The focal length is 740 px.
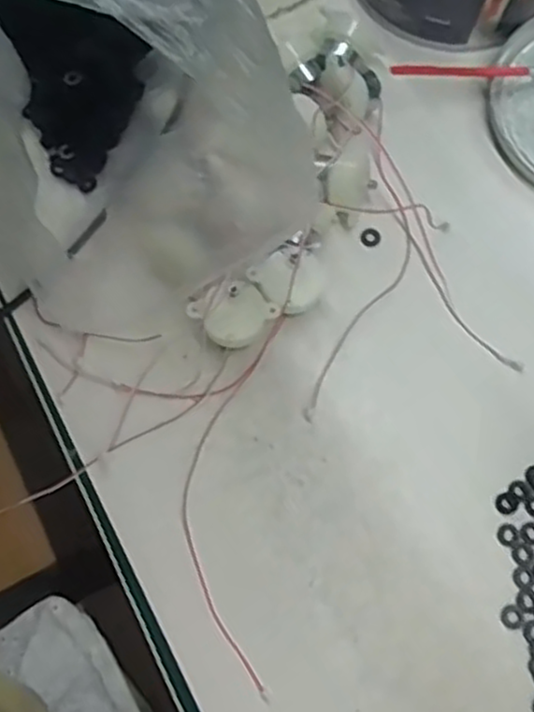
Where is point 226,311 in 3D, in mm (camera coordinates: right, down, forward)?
(-20, -22, 370)

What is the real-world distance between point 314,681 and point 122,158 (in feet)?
0.897

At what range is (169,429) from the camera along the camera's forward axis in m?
0.372

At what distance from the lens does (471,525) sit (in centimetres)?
36.6

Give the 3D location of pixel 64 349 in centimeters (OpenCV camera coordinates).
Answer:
(-10.5, -0.3, 38.1)

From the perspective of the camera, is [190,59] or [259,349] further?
[259,349]

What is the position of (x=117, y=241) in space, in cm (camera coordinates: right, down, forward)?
(-7.7, -5.9, 37.4)

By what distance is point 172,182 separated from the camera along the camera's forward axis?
0.347 m

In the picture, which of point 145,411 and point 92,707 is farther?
point 92,707

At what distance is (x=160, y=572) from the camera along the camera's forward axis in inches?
13.94

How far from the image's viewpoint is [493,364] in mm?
387

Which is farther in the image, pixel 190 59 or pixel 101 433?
pixel 101 433

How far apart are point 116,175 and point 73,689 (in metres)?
0.305

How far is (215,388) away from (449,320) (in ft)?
0.417

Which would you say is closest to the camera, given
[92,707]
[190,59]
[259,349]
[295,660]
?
[190,59]

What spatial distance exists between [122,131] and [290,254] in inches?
4.87

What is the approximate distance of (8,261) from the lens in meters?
0.362

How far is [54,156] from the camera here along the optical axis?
406 millimetres

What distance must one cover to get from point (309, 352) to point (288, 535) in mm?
91

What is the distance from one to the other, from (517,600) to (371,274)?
0.566 ft

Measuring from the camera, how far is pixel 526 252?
0.404 m

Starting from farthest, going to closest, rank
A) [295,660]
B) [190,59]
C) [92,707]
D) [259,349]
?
[92,707]
[259,349]
[295,660]
[190,59]

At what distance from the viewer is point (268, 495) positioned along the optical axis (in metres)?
0.365
